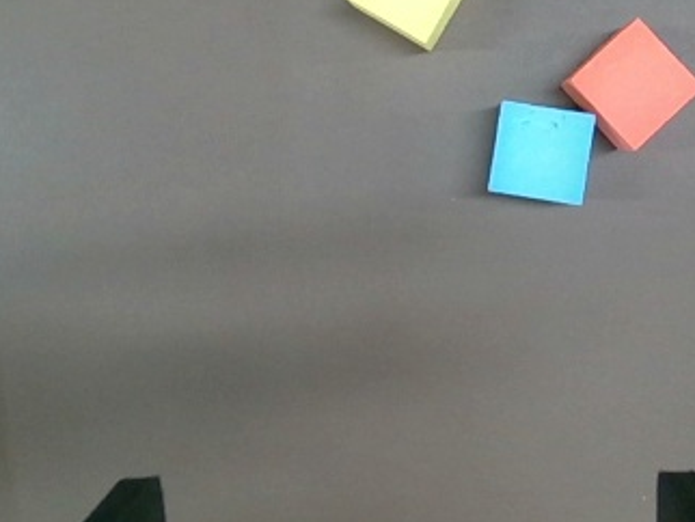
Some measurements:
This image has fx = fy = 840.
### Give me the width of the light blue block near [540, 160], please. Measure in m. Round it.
0.06 m

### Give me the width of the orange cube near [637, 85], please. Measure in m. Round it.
0.06 m

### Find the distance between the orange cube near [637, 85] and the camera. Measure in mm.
526 mm

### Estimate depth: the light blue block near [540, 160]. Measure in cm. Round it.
53 cm

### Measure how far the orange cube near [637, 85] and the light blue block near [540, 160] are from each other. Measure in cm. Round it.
8 cm

